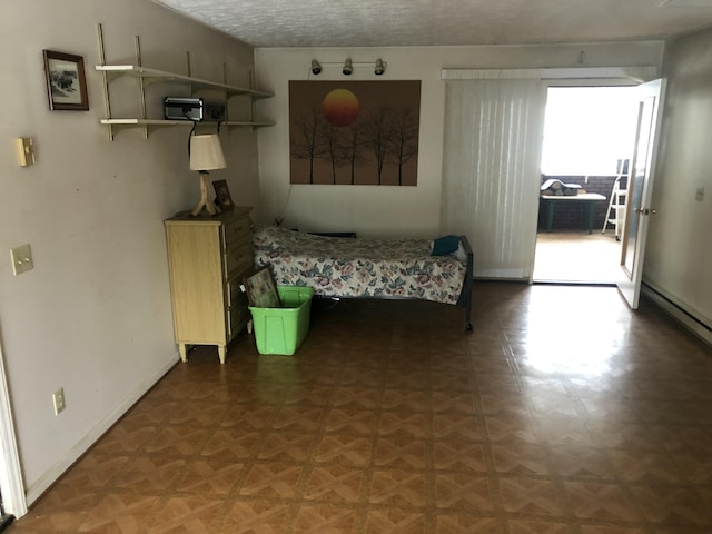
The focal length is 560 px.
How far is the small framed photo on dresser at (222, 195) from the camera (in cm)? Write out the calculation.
Edge pixels: (216, 180), (227, 210)
Real size ~ 24.7 cm
Size in the image = sqrt((227 - 216)**2 + (210 - 180)**2) = 32 px
Depth = focal length * real size / size in the image = 560 * 24.7 / 32 = 432.2 cm
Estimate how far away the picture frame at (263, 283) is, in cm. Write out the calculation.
Edge pixels: (262, 266), (275, 308)
Real size ~ 32.7 cm
Size in the image = sqrt((275 - 262)**2 + (308 - 266)**2) = 44 px
Depth = focal length * real size / size in the image = 560 * 32.7 / 44 = 416.2 cm
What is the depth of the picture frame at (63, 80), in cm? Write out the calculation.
Edge pixels: (62, 51), (68, 111)
Real size ~ 27.8 cm
Size in the image = sqrt((68 - 62)**2 + (111 - 51)**2) = 60 px
Depth = focal length * real size / size in the image = 560 * 27.8 / 60 = 259.5 cm
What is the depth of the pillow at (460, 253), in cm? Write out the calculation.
Edge pixels: (463, 240), (454, 257)
Real size ~ 15.4 cm
Size in the image = sqrt((463 - 454)**2 + (257 - 240)**2) = 19 px
Depth = focal length * real size / size in the image = 560 * 15.4 / 19 = 453.9 cm
